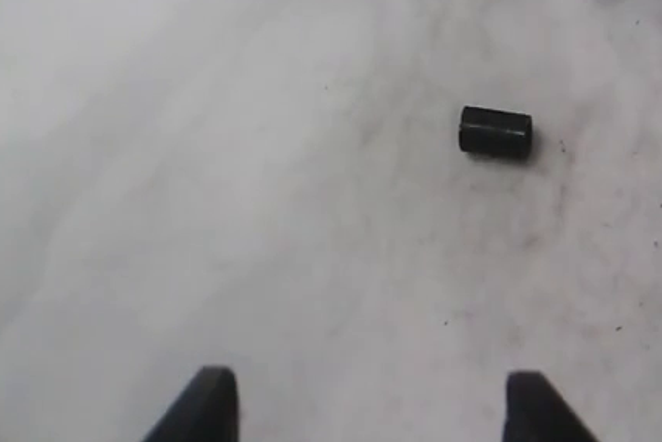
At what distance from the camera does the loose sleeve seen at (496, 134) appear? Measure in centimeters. I'd estimate 31cm.
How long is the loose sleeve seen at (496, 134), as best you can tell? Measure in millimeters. It's 30mm long.
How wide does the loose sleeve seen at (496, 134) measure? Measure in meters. Just about 0.02m.
